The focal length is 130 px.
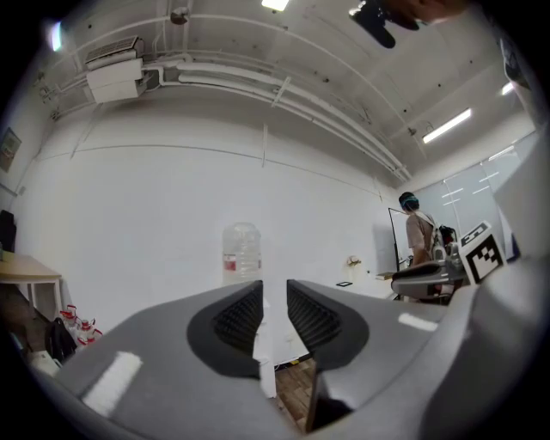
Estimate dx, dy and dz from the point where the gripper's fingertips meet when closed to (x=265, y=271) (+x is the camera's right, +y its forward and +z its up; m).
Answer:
(-0.095, 0.898, -0.389)

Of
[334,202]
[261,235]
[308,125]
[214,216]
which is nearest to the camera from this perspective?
[214,216]

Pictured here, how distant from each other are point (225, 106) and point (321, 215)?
1878 millimetres

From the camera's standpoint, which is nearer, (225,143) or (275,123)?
(225,143)

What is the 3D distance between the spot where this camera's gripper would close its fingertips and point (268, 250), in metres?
0.985

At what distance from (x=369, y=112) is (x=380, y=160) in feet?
3.116

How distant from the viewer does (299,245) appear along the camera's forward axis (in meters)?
1.196

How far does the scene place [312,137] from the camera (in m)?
1.818

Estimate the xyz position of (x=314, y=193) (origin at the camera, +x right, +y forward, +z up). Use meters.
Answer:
(0.445, 1.456, 0.282)

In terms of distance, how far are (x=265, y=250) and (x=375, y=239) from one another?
1.810 m

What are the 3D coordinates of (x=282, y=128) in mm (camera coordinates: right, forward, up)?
(79, 1597, 1254)

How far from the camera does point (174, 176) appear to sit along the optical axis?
2.998 feet

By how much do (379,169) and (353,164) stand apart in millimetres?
1339

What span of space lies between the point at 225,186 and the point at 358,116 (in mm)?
2549

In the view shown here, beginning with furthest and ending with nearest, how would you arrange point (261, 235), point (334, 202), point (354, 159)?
point (354, 159)
point (334, 202)
point (261, 235)

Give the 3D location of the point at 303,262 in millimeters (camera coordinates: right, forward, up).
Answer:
(255, 1164, -420)

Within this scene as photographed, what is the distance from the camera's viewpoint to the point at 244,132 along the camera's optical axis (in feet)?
4.344

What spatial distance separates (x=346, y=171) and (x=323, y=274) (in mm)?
1656

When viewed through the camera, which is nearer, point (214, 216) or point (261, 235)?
point (214, 216)

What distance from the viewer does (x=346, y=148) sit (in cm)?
219.2

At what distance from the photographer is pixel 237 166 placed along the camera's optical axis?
117.3 cm

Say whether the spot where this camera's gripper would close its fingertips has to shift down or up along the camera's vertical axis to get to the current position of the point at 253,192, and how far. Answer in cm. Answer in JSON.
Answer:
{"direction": "up", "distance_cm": 29.2}

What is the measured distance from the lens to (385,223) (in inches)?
80.59

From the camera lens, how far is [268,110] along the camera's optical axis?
5.349ft

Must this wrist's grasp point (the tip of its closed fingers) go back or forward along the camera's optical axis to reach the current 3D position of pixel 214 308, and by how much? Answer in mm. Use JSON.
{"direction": "back", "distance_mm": 46}

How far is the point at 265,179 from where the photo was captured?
49.21 inches

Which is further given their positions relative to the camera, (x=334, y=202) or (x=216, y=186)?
(x=334, y=202)
